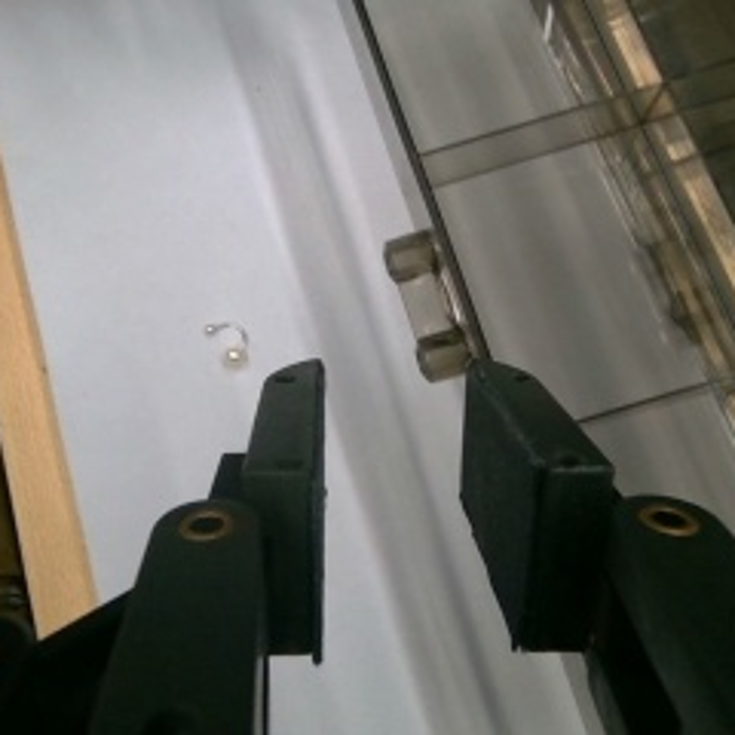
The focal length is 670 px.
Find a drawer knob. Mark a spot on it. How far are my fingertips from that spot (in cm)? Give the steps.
Where the fingertips would meet: pixel (390, 418), depth: about 11.2 cm
Drawer knob: pixel (424, 304), depth: about 15.2 cm
Forward = object depth - fingertip depth = 15.2 - 11.2 = 4.0 cm
Right of the fingertips: about 1.1 cm
Down from the fingertips: about -2.3 cm
Total distance = sqrt(forward^2 + right^2 + down^2) = sqrt(4.0^2 + 1.1^2 + (-2.3)^2) = 4.7 cm
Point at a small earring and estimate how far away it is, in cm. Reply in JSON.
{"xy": [231, 353], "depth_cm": 19.7}
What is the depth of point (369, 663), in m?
0.177
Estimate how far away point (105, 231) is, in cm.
21.0
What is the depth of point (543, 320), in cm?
19.9
